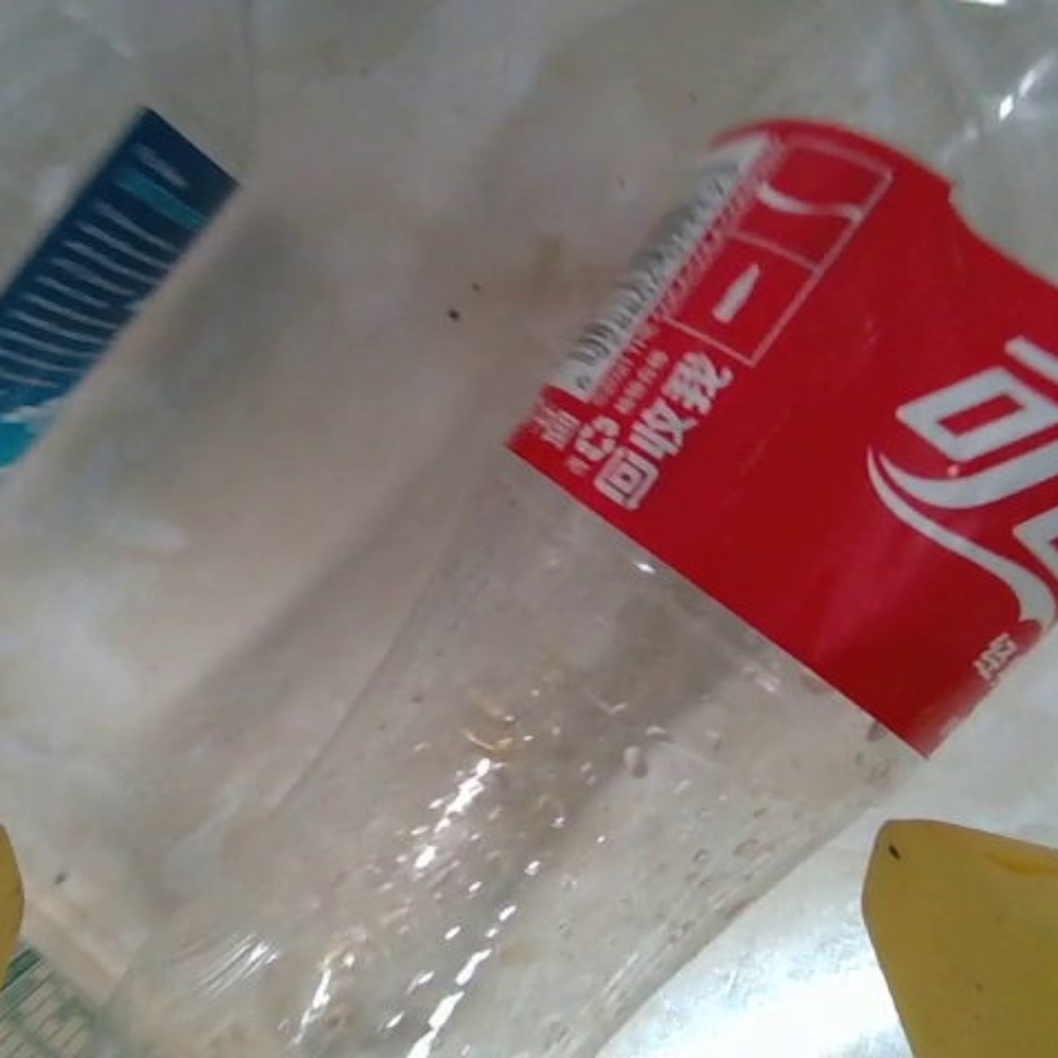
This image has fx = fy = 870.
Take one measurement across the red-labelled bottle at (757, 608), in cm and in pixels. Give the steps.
Real size: about 5.4 cm
Opposite edges: (511, 449), (948, 731)
Size in pixels = sqrt((948 - 511)^2 + (731 - 449)^2) = 520 px
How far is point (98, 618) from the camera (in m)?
0.166
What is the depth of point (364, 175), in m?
0.151
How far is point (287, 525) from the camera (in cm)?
15.7
